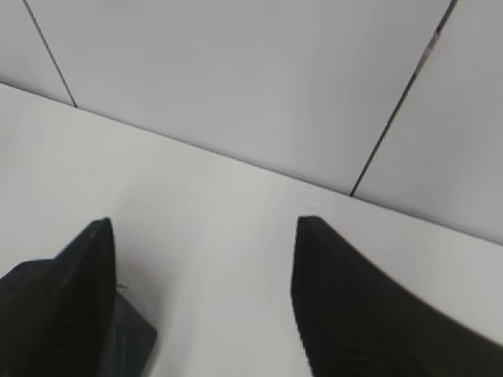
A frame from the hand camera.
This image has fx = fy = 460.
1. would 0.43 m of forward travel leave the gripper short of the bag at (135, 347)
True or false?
False
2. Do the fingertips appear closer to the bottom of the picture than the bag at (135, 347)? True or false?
False.
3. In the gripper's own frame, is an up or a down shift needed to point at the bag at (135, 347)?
To aim directly at the bag at (135, 347), the end effector must shift, in its own frame, down.
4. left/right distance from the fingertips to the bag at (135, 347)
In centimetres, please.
For the bag at (135, 347): 6.6 cm to the left.
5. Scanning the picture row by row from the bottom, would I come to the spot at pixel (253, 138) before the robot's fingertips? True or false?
False.
